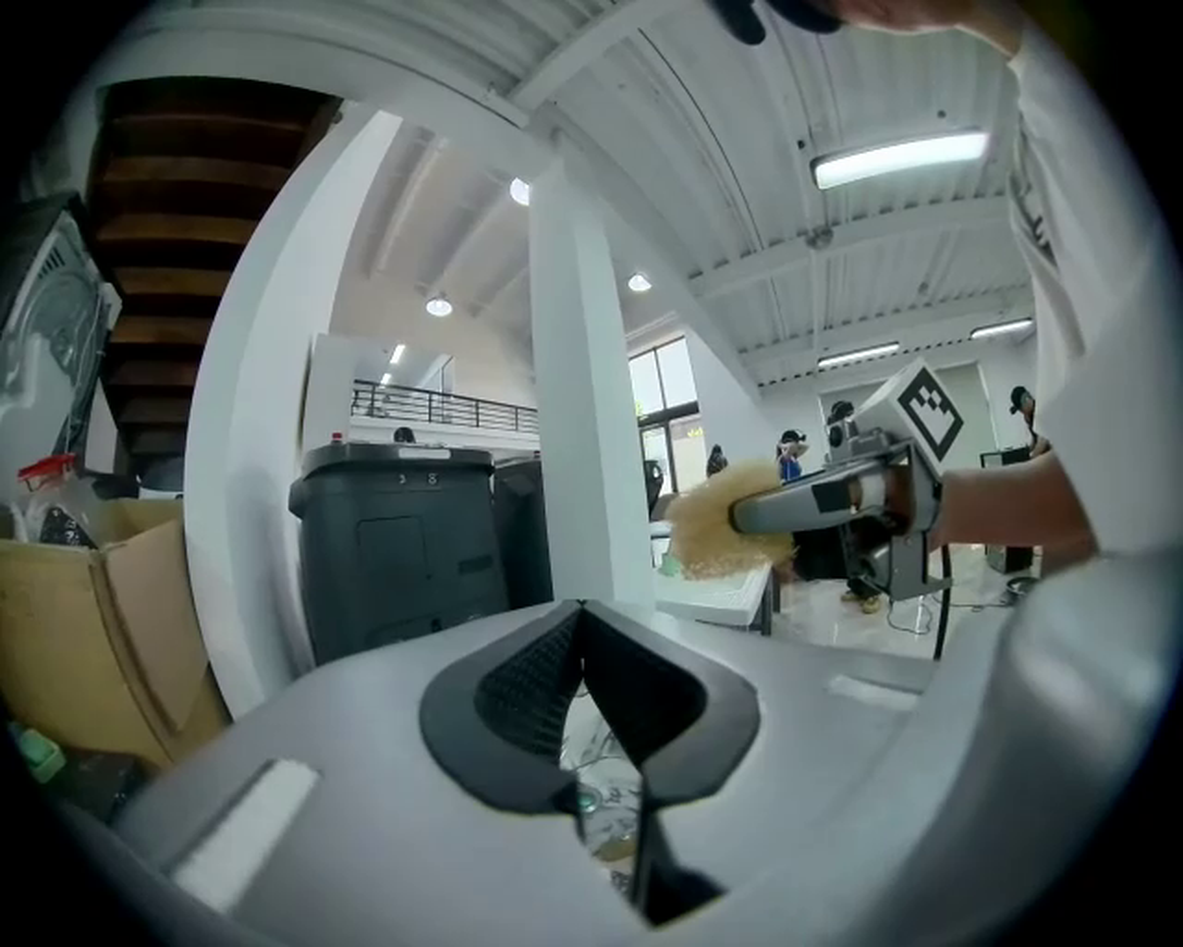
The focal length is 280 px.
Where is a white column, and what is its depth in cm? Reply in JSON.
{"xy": [573, 407], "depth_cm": 75.4}
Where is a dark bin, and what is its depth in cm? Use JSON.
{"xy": [400, 553], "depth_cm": 57.7}
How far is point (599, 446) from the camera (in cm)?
69.2
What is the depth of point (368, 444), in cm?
51.5
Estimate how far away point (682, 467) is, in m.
6.099
